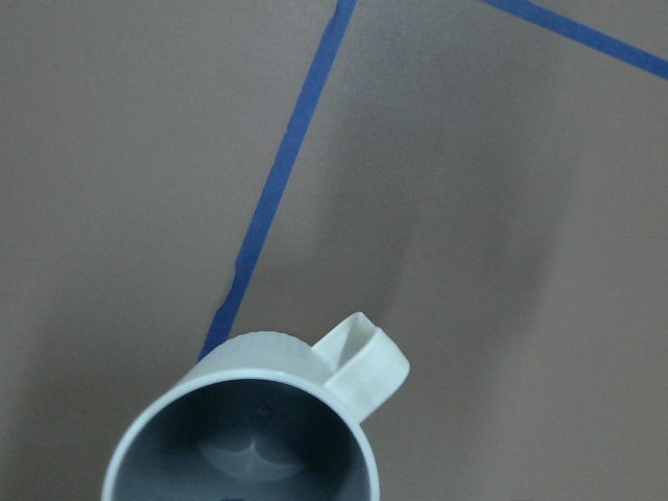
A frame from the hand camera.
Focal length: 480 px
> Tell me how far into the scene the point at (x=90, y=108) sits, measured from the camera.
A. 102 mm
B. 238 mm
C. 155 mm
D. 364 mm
B. 238 mm
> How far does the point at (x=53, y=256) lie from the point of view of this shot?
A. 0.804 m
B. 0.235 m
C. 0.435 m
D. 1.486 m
B. 0.235 m
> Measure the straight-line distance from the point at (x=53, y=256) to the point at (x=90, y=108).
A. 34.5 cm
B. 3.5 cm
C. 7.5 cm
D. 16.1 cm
C. 7.5 cm
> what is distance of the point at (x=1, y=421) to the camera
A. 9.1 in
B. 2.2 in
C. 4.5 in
A. 9.1 in
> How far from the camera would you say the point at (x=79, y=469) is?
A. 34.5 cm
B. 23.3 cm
B. 23.3 cm
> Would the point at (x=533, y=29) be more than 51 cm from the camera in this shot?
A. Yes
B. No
B. No
